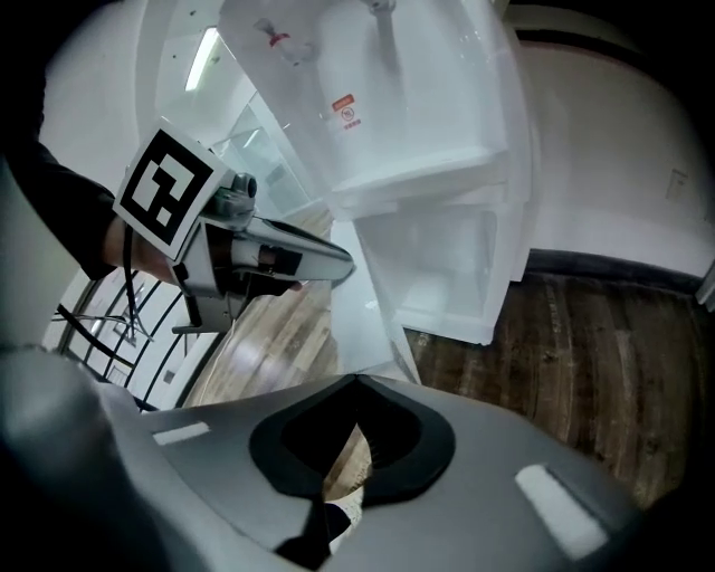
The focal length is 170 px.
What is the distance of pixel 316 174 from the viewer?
0.23 metres

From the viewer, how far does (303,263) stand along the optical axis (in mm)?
136

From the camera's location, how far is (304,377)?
0.56m

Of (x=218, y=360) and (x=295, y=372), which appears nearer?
(x=295, y=372)

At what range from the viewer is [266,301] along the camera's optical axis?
106.8 cm

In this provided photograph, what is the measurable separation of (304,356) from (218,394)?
2.081 feet

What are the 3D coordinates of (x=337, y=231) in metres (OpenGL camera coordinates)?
(-0.032, 0.094, -0.264)

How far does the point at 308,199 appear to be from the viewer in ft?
9.28

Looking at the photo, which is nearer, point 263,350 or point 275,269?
point 275,269

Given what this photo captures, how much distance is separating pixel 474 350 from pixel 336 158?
1.721ft

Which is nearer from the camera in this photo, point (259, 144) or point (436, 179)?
point (436, 179)

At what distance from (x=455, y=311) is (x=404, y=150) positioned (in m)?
0.39

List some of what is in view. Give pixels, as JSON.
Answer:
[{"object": "wood floor", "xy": [581, 358]}]

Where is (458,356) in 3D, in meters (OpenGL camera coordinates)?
(0.267, -0.178, -0.391)

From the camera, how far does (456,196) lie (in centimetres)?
16.1

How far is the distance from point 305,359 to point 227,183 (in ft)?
2.08

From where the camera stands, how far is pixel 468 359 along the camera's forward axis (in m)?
0.38

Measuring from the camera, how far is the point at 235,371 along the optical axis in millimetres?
740
